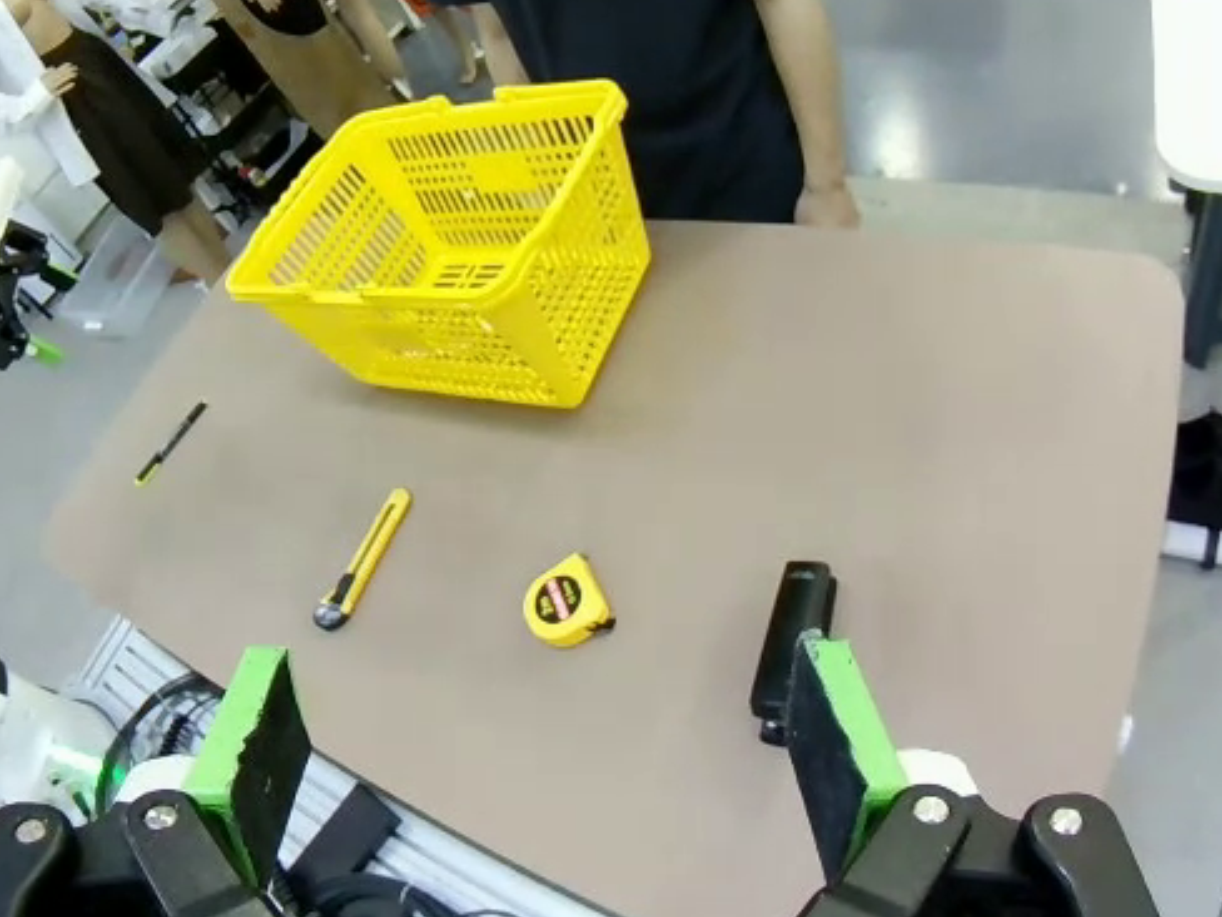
Input: Which of the yellow basket at column 454, row 249 or the tape measure would a compact lightbox less easily hold for photographing?
Output: the yellow basket
Input: If a report wrongly lists one of the yellow basket at column 454, row 249 or the tape measure as the smaller, which one does it list?
Output: the yellow basket
